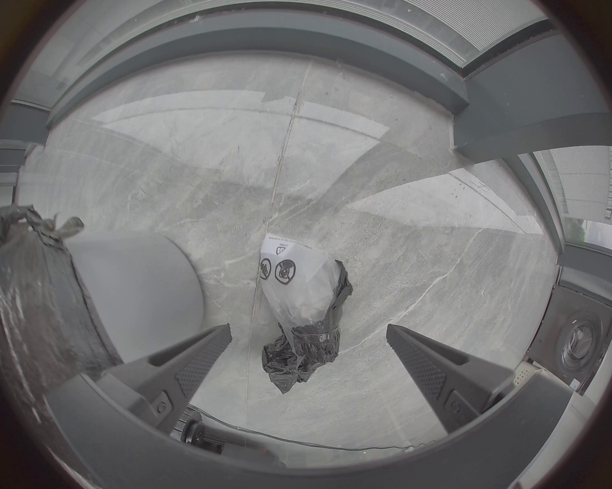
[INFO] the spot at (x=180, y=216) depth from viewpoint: 17.4 cm.
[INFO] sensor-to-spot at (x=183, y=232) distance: 17.3 cm.
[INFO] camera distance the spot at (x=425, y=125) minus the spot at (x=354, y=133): 2.5 cm.
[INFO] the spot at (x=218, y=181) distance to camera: 17.0 cm.
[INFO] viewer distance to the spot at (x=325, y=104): 15.5 cm.
